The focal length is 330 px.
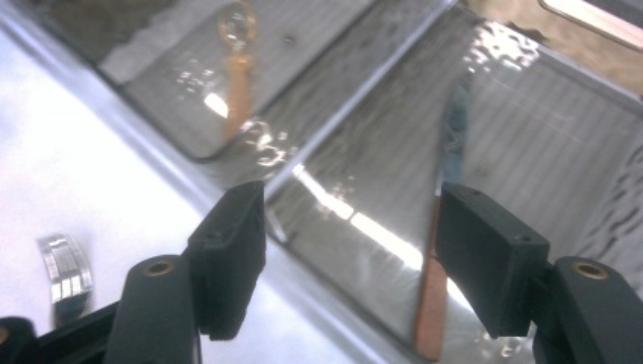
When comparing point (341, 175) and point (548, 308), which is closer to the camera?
point (548, 308)

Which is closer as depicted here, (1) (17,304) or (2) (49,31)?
(1) (17,304)

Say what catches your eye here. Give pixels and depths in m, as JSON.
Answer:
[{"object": "wooden-handled knife", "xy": [429, 302], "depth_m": 0.201}, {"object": "wooden-handled spoon", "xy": [235, 69], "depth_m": 0.268}]

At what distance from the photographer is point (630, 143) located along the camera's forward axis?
0.763ft

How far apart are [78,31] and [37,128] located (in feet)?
0.313

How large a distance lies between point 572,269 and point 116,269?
24.4 centimetres

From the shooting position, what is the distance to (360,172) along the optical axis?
233mm

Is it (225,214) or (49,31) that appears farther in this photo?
(49,31)

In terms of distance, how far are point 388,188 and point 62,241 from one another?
0.228m

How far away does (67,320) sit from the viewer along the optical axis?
206 mm

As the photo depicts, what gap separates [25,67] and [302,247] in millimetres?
285

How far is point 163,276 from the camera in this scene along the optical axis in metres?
0.064

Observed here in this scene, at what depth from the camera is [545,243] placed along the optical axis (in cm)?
6.7

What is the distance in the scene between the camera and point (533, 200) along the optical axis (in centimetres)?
22.1

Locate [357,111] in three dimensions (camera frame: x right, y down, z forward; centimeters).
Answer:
(2.7, -5.2, 24.5)

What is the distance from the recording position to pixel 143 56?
0.276m

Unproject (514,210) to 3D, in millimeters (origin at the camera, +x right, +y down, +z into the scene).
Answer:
(130, 19, 220)

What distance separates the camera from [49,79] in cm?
27.4
